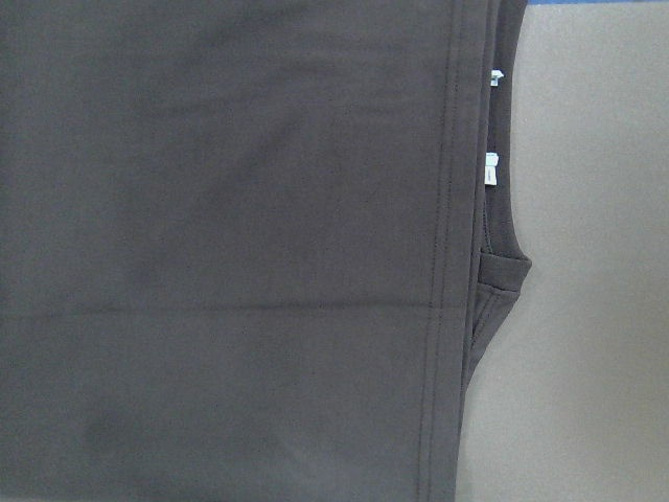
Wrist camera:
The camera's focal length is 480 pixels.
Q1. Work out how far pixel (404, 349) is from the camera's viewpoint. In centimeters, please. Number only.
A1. 28.4

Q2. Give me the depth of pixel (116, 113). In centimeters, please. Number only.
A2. 31.0

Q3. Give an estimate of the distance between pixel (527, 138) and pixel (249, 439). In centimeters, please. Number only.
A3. 24.4

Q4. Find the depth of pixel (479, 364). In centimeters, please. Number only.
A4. 28.2

